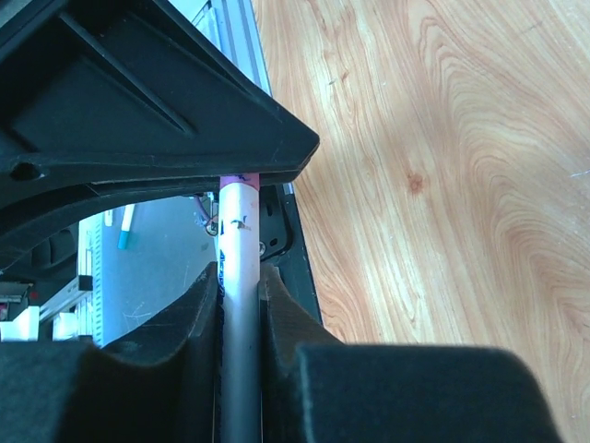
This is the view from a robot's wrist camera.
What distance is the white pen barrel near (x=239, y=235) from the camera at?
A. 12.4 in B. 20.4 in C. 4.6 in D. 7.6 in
C. 4.6 in
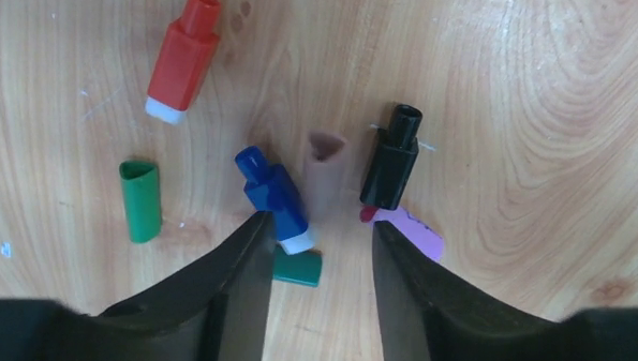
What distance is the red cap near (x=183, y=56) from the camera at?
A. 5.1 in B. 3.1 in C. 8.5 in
A. 5.1 in
